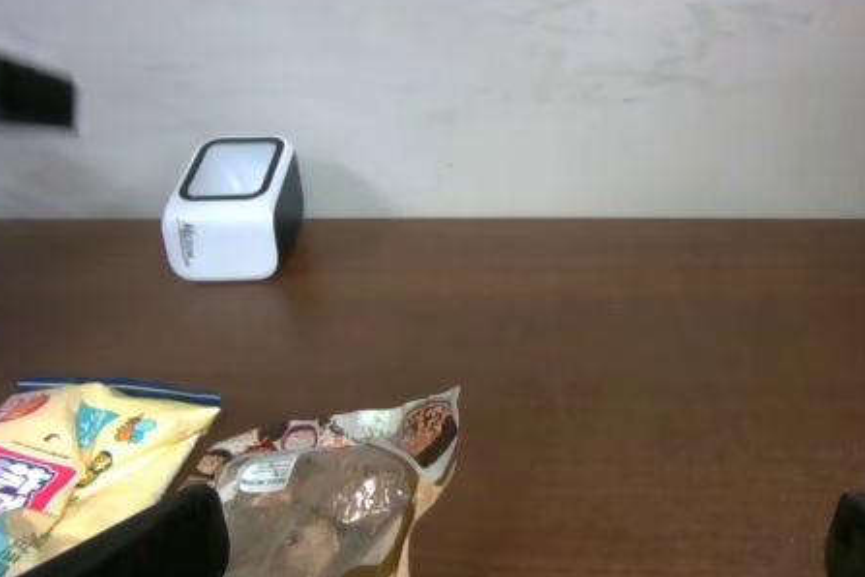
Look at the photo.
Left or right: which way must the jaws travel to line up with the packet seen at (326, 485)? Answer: left
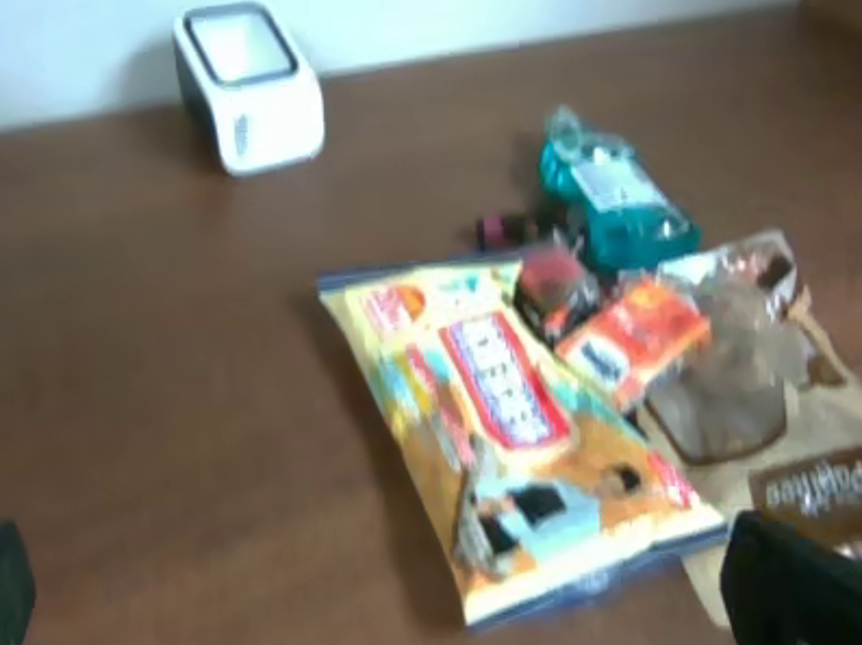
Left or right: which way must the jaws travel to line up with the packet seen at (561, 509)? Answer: right
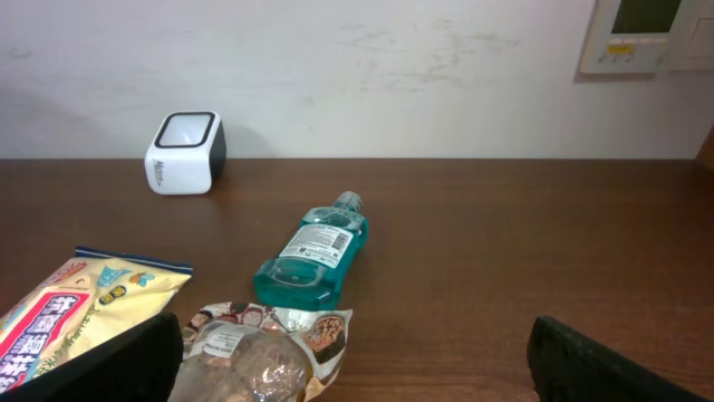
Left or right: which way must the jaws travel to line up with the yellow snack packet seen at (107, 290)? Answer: left
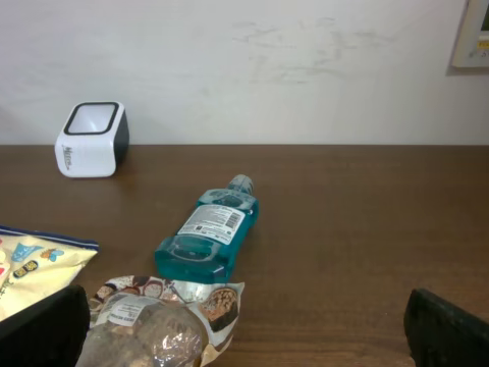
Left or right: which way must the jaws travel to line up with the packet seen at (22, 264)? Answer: left
